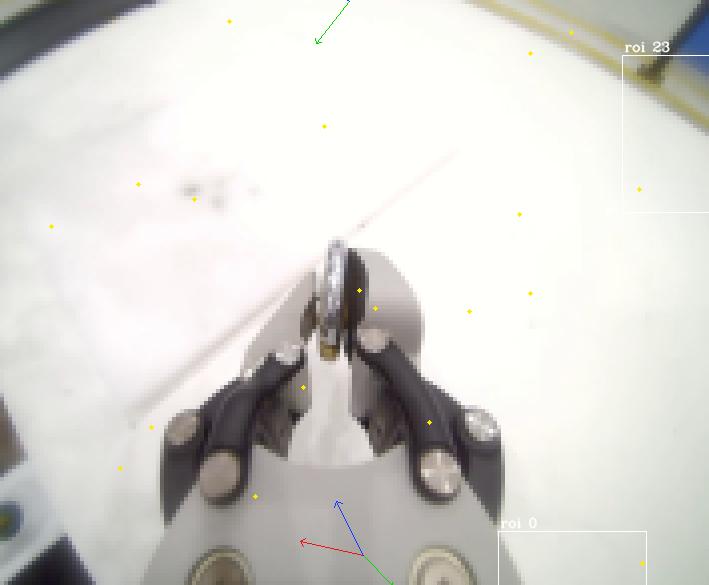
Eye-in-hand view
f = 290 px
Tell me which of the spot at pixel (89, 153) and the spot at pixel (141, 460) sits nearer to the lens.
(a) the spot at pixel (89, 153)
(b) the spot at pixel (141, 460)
b

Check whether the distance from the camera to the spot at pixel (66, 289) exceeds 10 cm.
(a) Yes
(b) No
a

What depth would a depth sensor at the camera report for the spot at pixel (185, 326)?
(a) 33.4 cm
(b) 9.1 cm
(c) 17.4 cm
c

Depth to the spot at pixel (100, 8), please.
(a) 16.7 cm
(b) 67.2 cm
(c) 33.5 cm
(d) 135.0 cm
b

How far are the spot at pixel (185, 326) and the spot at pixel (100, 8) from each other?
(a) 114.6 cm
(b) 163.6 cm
a

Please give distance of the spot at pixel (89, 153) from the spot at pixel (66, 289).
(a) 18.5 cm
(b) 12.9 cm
b

